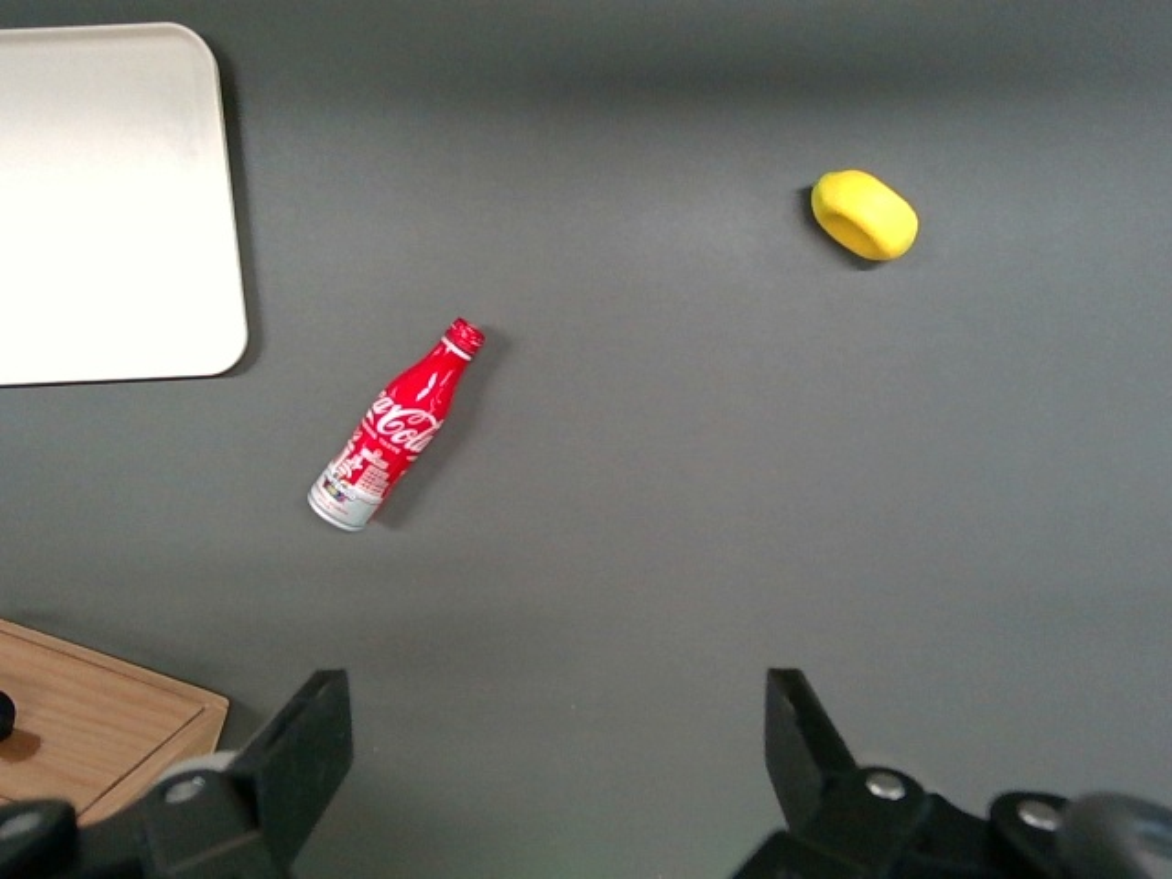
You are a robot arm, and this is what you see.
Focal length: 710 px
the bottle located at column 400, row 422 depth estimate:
53 centimetres
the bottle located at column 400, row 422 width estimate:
5 centimetres
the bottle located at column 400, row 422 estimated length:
19 centimetres
